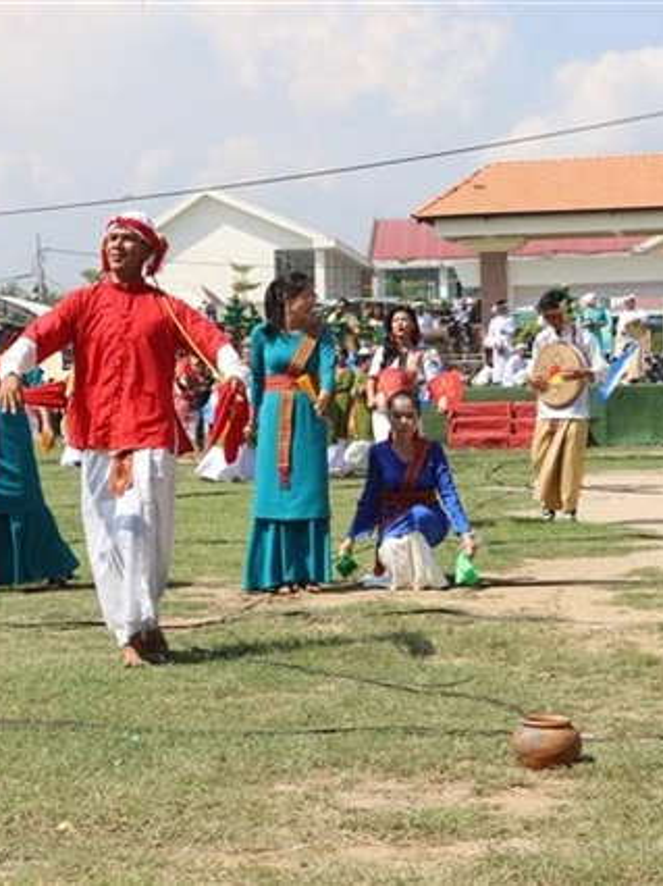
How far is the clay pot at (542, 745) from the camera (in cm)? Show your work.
Edge pixels: (511, 741), (582, 741)
True span ≈ 22.3 cm
Apparent span = 582 − 511 = 71 px
Focal length ≈ 1890 px
Depth = focal length × true span / apparent span = 1890 × 22.3 / 71 = 593.6 cm
